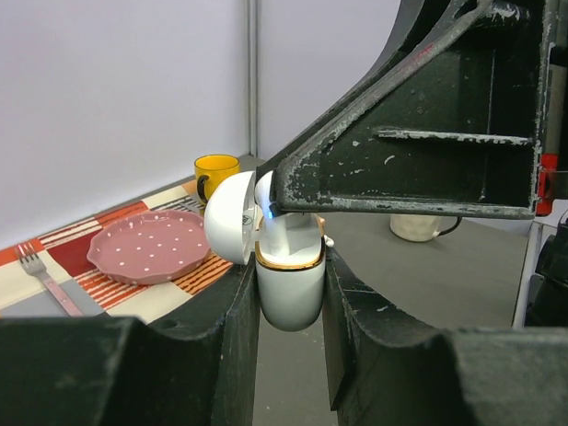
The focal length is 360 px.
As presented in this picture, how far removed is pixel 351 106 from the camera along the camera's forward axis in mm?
108

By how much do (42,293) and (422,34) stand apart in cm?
55.9

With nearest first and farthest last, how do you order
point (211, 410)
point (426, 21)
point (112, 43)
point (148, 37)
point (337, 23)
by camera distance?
point (211, 410), point (426, 21), point (112, 43), point (148, 37), point (337, 23)

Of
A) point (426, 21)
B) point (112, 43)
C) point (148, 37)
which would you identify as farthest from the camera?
point (148, 37)

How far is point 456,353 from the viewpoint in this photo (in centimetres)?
3.1

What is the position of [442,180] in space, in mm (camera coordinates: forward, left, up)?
(114, -51, 10)

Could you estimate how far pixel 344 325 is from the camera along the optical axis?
0.255ft

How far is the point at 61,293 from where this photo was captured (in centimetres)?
48.7

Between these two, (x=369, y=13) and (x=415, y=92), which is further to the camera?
(x=369, y=13)

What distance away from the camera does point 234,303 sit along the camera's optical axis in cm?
9.0

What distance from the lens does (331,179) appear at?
105mm

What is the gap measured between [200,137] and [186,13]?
0.909ft

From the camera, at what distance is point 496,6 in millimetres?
105

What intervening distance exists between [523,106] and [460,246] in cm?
58.8

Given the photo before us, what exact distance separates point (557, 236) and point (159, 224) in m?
0.588

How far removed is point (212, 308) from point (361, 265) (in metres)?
0.518

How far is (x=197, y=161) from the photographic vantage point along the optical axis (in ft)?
2.366

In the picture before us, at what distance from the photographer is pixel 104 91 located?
2.216 feet

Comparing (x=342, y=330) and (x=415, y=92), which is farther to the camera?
(x=415, y=92)

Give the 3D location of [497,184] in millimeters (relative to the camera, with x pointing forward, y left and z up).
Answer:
(115, -69, 9)

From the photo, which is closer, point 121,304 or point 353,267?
point 121,304

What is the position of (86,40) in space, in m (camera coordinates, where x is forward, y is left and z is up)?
(0.623, 0.345, 0.300)

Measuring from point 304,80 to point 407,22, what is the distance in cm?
79.7
